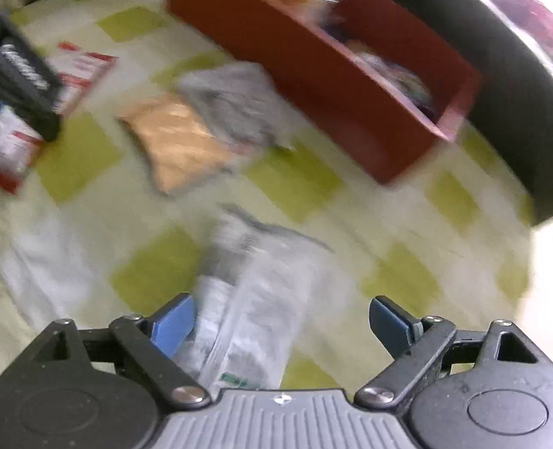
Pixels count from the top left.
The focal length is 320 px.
How far does the camera sit from pixel x=102, y=322? Roughly is fine.
About 151 millimeters.

how far away is pixel x=51, y=284 from pixel x=221, y=95
Roughly is fine.
My estimate is 167 millimeters.

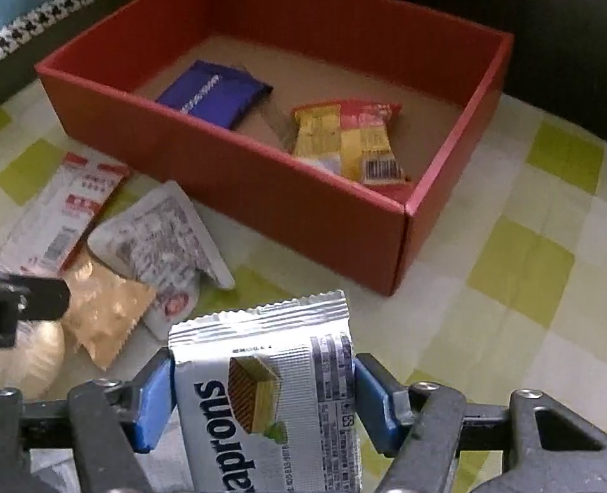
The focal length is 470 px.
How far does the camera sit from pixel x=146, y=90? Roughly is fine.
About 369 millimeters.

how far away is pixel x=60, y=467 from pixel x=91, y=360
Roughly is fine.
My estimate is 64 millimeters.

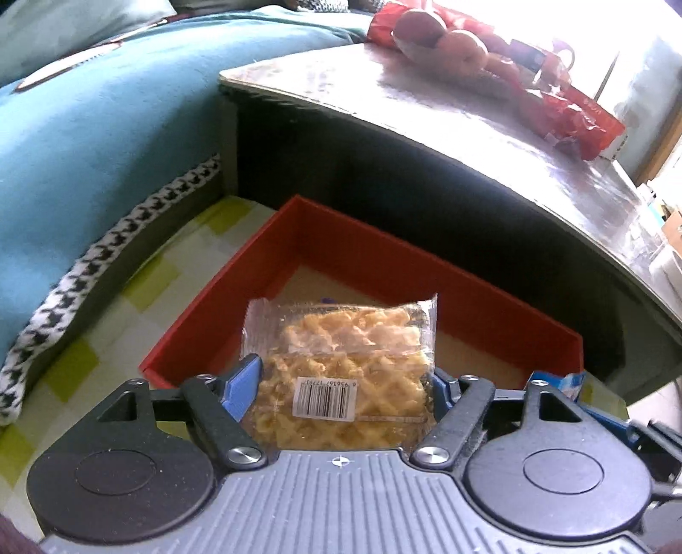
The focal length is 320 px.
How far does the camera sit from pixel x=456, y=356? Roughly is fine.
About 273 millimeters.

how far away is pixel x=579, y=428 from pixel x=456, y=356
Roughly is fine.
My estimate is 218 millimeters.

